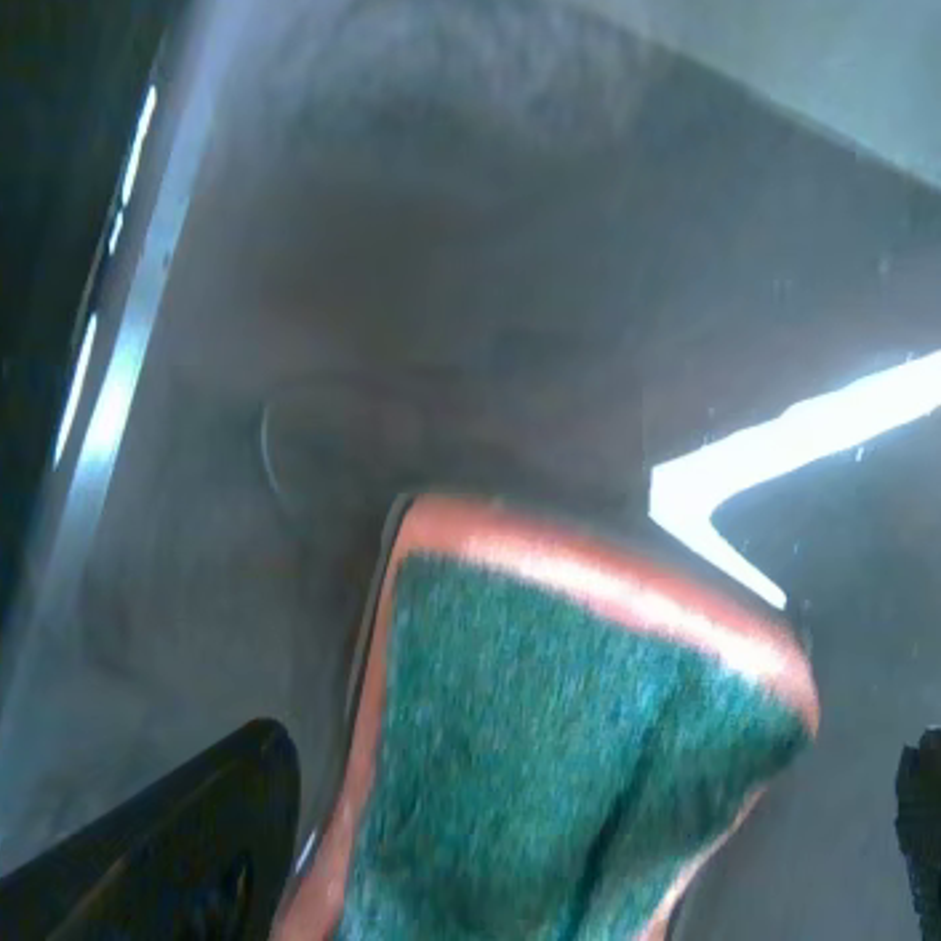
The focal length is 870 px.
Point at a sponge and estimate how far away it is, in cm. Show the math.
Position in the image: (590, 702)
Endpoints: (359, 712), (740, 821)
Span in the image = sqrt((740 - 359)^2 + (821 - 712)^2) = 396 px
Actual span ≈ 4.4 cm
Distance from the camera = focal length * actual span / span in the image = 870 * 4.4 / 396 = 9.7 cm
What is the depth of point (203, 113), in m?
0.111
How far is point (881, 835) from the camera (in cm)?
12.3
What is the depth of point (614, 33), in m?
0.115
